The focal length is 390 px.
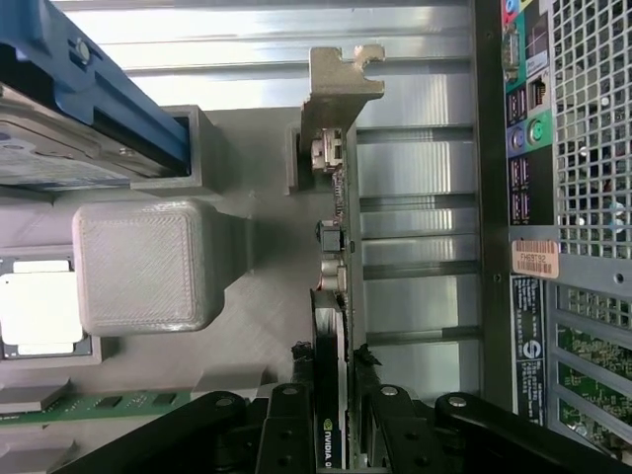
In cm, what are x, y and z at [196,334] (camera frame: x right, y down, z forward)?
(-6.8, 5.3, 22.2)

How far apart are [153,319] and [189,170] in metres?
0.120

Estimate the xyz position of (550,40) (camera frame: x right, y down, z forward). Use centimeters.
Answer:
(10.7, -9.1, 17.5)

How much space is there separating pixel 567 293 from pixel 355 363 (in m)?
0.137

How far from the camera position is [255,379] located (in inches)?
8.33

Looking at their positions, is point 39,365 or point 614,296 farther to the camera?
point 39,365

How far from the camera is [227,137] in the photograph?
0.220 m

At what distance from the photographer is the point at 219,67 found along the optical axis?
225 millimetres

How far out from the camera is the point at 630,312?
0.532 ft

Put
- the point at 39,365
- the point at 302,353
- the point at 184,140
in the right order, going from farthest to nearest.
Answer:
1. the point at 39,365
2. the point at 184,140
3. the point at 302,353

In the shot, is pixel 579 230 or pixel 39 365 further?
pixel 39 365

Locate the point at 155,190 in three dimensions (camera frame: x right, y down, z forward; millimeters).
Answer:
(-78, -25, 190)

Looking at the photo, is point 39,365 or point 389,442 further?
point 39,365

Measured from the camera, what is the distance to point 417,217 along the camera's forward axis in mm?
232

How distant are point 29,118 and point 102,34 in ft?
0.550

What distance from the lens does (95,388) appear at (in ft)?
0.717

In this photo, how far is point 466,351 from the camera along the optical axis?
23.4 cm

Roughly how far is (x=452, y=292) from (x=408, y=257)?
0.035 meters

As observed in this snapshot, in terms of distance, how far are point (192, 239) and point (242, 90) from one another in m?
0.171

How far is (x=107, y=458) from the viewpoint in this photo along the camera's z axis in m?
0.077

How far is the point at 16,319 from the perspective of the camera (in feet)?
0.659

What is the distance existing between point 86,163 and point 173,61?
109 mm

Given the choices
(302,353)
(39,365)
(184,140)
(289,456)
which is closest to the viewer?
(289,456)
